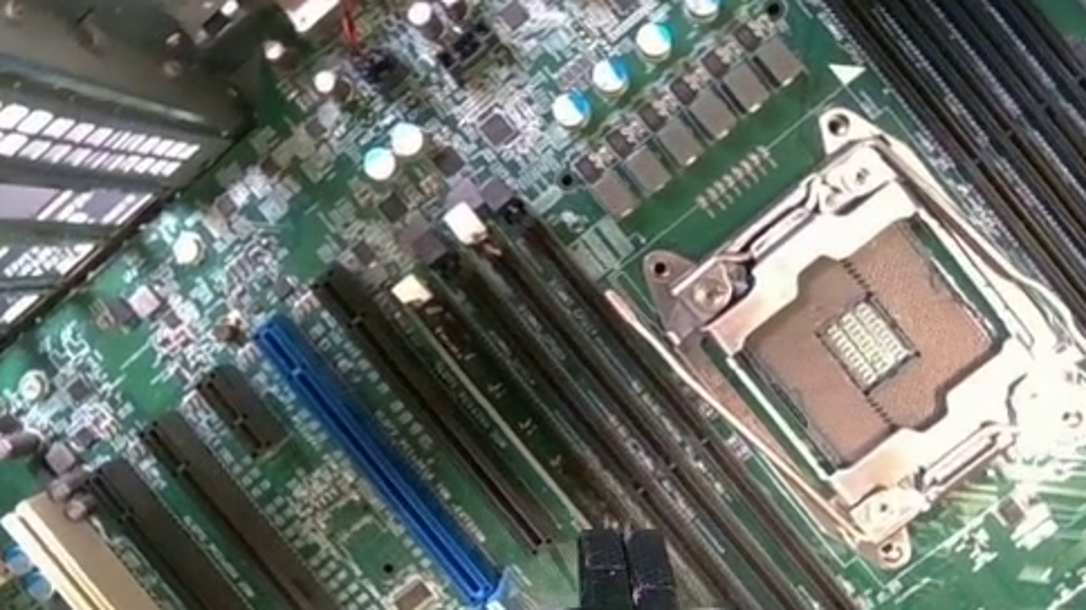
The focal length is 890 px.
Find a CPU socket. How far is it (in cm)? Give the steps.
Pixel: (867, 339)
Edges: (756, 223), (988, 463)
Apparent size = √((988 − 756)² + (463 − 223)²) = 334 px
Actual size ≈ 8.3 cm
Depth = focal length × actual size ÷ apparent size = 890 × 8.3 ÷ 334 = 22.1 cm
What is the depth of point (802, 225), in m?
0.21
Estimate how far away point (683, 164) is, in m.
0.22
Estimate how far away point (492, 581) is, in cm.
22.4
